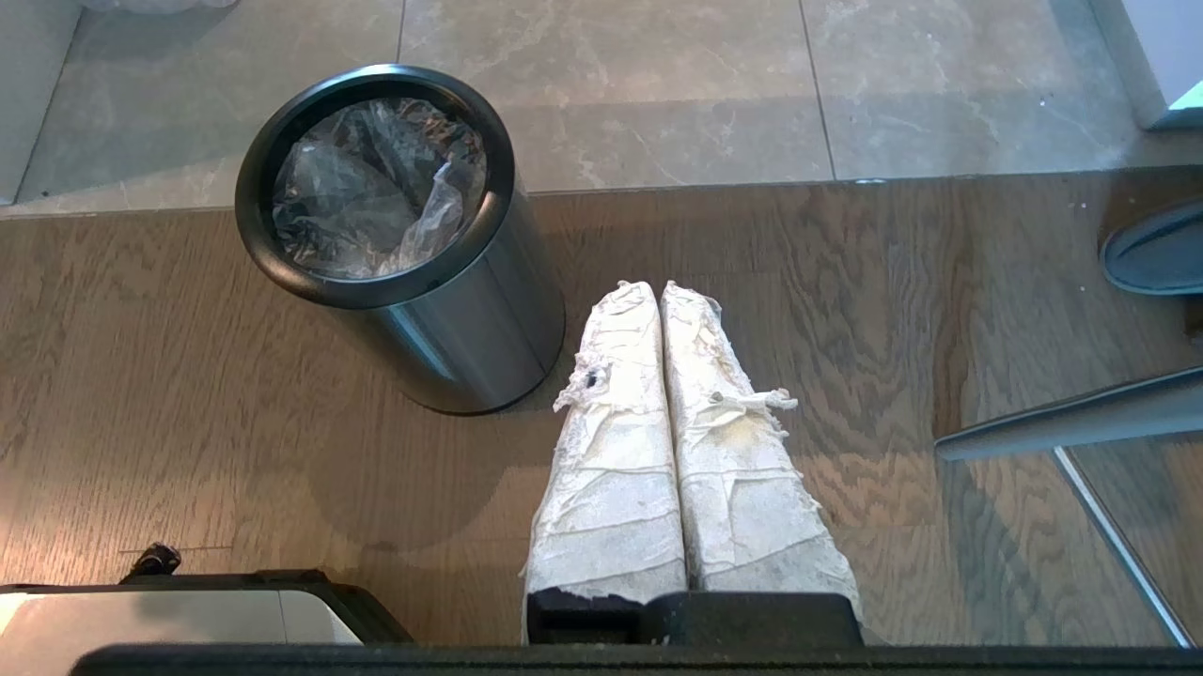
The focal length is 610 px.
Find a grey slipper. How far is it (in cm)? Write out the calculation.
Pixel: (1150, 254)
Edges: (1151, 216), (1151, 294)
Size in the image = 294 - 216 = 78 px
Actual size ≈ 10.3 cm
Depth = focal length * actual size / size in the image = 610 * 10.3 / 78 = 80.6 cm
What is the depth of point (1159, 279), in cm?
75.2
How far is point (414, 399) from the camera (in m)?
0.68
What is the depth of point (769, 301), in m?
0.78
